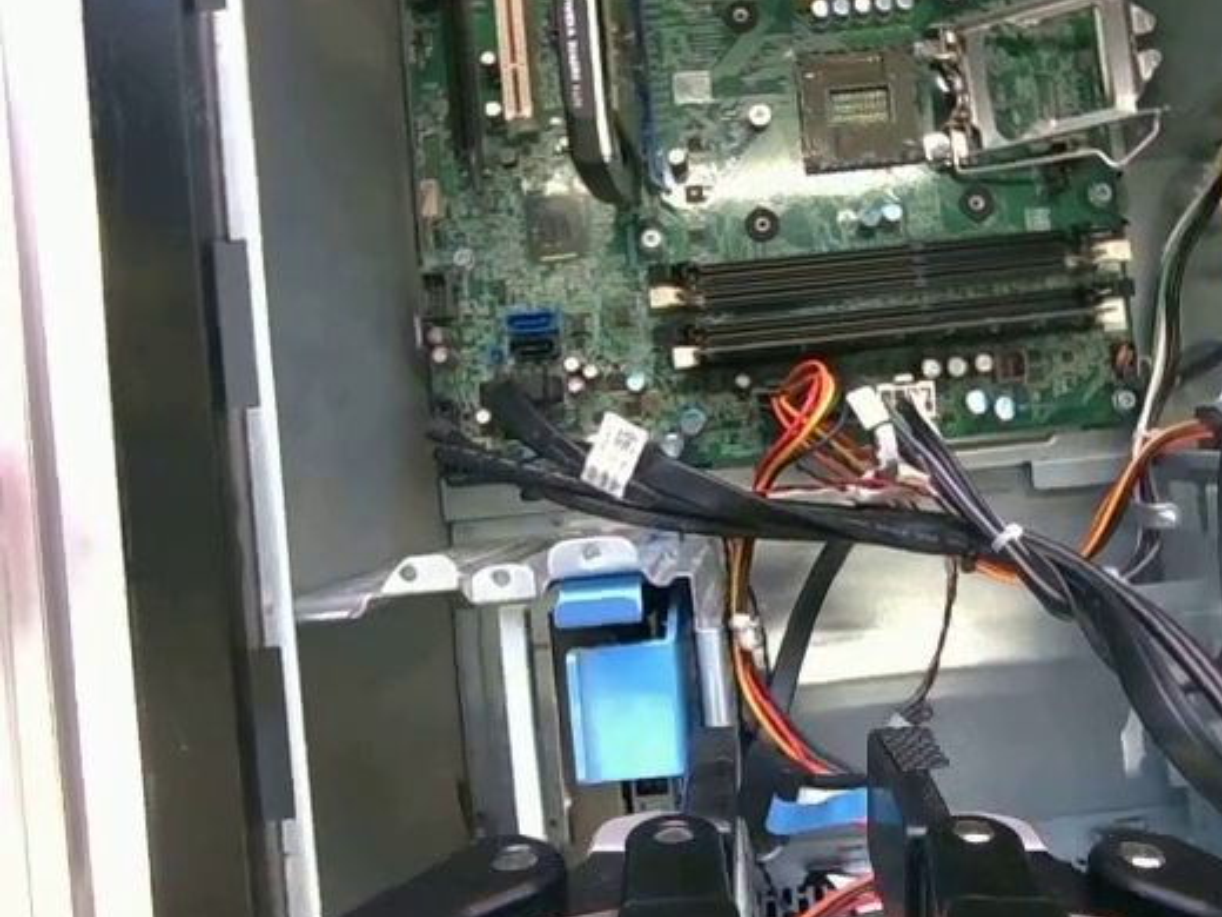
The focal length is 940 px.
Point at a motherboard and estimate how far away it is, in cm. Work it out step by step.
Location: (769, 102)
Edges: (414, 151), (1112, 151)
Span in the image = 1112 - 414 = 698 px
True span ≈ 24.0 cm
Distance = focal length × true span / span in the image = 940 × 24.0 / 698 = 32.3 cm
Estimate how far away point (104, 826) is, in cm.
34.0
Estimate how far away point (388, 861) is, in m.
0.25
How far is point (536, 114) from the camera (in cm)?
32.4
